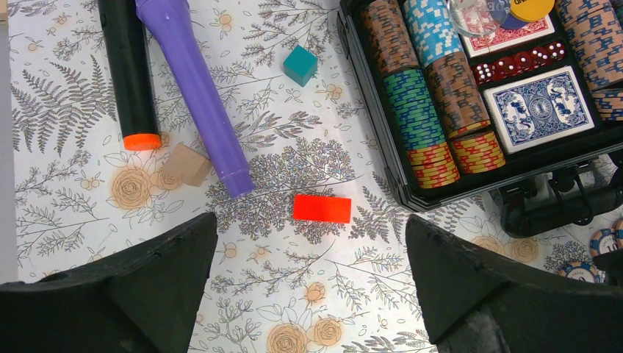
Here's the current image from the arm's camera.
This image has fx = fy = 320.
Seen from the camera, the surface at <461, 86> lies at a depth of 29 cm.
In this photo, of the surface at <461, 291> and the surface at <557, 334>, the more distant one is the surface at <461, 291>.
distance from the surface at <85, 333> to the surface at <210, 220> is roughly 8 cm
Along the camera's viewing axis, the surface at <283, 227> is 32 cm out.
